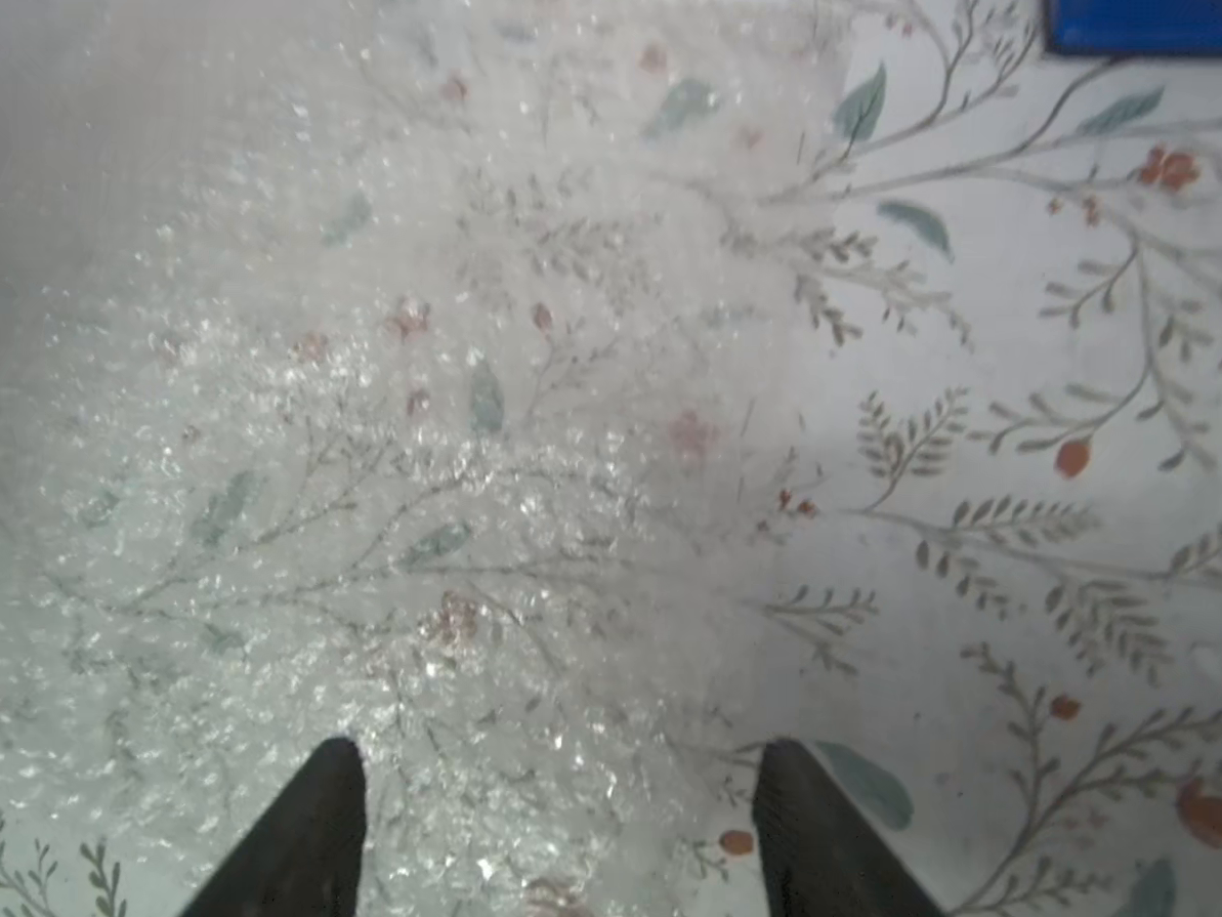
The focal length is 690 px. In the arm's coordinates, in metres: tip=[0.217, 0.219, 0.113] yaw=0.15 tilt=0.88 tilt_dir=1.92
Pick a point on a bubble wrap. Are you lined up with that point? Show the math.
Bubble wrap: pixel (197, 333)
Spot straight below the gripper: (651, 744)
Gap right in the image ≈ -0.165 m
Gap up in the image ≈ 0.128 m
Image right, in the arm's axes = (cos(yaw), sin(yaw)) = (cos(0.15), sin(0.15)) = (0.989, 0.149)
Image up, in the arm's axes = (-sin(yaw), cos(yaw)) = (-0.149, 0.989)
Move = gap right · image right + gap up · image up = -0.165 · (0.989, 0.149) + 0.128 · (-0.149, 0.989) = (-0.182, 0.102) m
Target = tip + move = (0.217, 0.219) + (-0.182, 0.102) = (0.035, 0.321) m
Length of the move = √((-0.182)² + 0.102²) = 0.209 m
Lined up (within 0.02 m)? 0.209 ≥ 0.02, so no
